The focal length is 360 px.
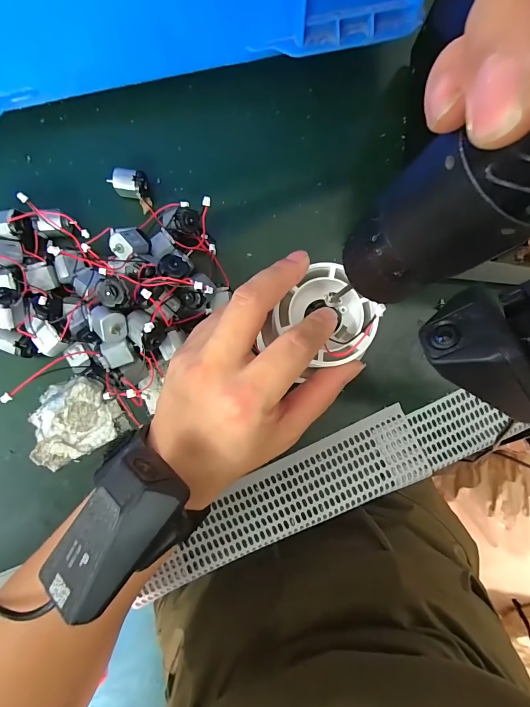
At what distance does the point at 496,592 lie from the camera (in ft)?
2.445

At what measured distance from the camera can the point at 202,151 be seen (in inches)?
11.24

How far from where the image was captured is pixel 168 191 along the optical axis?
278 mm

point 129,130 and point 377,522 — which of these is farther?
point 377,522

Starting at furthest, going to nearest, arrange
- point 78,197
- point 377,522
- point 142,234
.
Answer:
1. point 377,522
2. point 78,197
3. point 142,234

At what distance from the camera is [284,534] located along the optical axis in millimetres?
255

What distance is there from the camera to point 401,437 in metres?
0.266

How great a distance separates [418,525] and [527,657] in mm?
549

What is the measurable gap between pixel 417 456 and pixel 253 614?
193 mm

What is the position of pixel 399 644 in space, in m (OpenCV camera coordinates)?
(0.100, 0.216, 0.270)

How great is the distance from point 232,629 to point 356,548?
0.420 ft

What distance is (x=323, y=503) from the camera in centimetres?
25.9

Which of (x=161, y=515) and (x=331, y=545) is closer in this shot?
(x=161, y=515)

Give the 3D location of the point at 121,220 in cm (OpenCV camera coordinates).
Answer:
(-10.9, -10.1, 27.6)

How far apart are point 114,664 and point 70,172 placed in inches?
45.83

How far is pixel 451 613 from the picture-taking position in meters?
0.295

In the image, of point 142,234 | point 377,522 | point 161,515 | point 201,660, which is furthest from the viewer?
point 377,522

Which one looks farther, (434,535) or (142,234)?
(434,535)

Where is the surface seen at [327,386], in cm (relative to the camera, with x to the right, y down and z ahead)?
(3.3, 1.7, 19.0)

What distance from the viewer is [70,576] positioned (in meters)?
0.148

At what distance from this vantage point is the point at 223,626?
12.32 inches

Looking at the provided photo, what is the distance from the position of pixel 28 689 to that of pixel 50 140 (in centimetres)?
33.8

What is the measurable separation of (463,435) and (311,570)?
17.6 centimetres
